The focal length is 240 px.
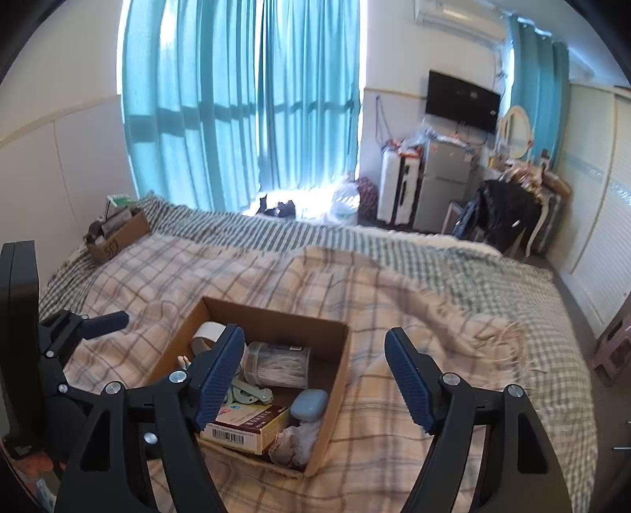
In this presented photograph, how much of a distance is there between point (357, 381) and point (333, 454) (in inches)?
4.35

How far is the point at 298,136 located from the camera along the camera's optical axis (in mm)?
2137

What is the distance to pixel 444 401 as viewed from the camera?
0.224ft

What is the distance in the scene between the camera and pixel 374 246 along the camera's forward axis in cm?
56.5

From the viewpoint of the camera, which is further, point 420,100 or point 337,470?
point 420,100

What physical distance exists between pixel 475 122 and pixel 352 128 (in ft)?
3.901

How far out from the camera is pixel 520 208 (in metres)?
0.931

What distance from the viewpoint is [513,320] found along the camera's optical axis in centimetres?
34.7

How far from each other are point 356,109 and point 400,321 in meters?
2.177

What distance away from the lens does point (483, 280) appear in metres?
0.470

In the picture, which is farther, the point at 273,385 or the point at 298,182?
the point at 298,182

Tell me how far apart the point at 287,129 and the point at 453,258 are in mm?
2122

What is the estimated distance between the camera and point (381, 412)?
27.4cm

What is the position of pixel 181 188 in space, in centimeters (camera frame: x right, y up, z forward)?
(-75.4, 43.4, 117.8)

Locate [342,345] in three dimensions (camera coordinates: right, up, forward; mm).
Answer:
(36, -106, 308)

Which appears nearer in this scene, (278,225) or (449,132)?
(278,225)

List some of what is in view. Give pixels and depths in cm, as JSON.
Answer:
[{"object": "green plastic clip", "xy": [249, 393], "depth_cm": 28.3}, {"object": "blue oval case", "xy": [310, 405], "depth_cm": 27.2}, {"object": "plaid bedspread", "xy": [394, 300], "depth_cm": 41.6}, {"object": "barcode", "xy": [228, 437], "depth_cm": 18.7}]

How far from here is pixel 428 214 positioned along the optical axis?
73.07 inches
